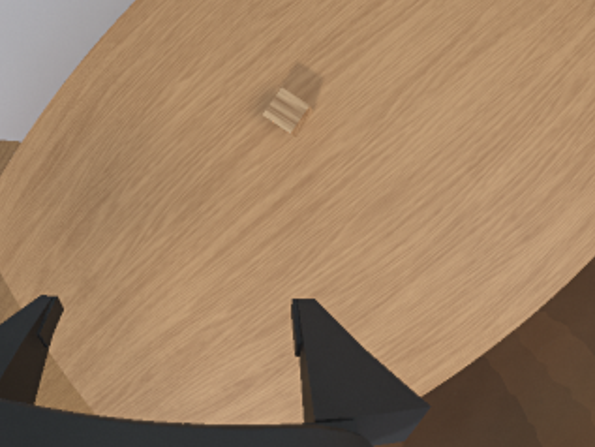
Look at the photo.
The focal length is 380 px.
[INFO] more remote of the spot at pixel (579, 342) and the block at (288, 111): spot at pixel (579, 342)
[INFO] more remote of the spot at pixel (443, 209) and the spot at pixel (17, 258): spot at pixel (17, 258)
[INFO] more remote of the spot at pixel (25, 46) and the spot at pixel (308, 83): spot at pixel (25, 46)
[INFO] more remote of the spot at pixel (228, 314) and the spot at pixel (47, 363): spot at pixel (47, 363)
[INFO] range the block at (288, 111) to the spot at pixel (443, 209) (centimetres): 19
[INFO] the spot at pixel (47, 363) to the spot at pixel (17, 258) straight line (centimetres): 122
